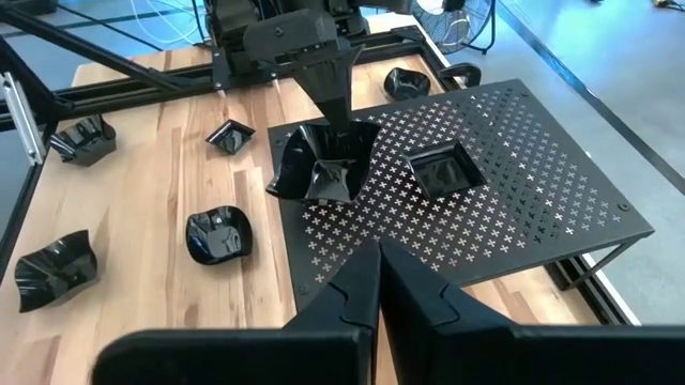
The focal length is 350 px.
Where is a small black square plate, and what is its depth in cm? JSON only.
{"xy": [445, 170], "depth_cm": 35.5}
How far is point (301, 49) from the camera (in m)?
0.217
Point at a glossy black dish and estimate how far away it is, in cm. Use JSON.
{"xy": [56, 268], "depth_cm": 44.6}
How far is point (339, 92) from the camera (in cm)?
29.0
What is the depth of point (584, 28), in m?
2.393
